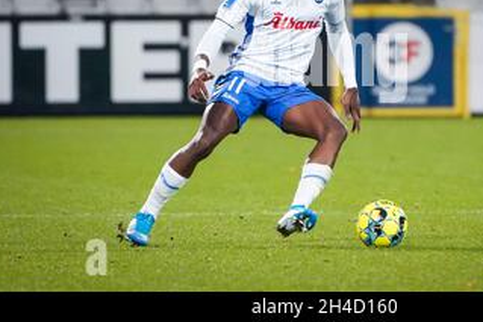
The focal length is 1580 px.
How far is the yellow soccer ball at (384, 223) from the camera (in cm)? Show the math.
Opposite edges: (355, 223), (407, 223)
Actual span ≈ 30.6 cm
Apparent span = 407 − 355 = 52 px
Depth = focal length × actual span / apparent span = 1580 × 30.6 / 52 = 929.8 cm
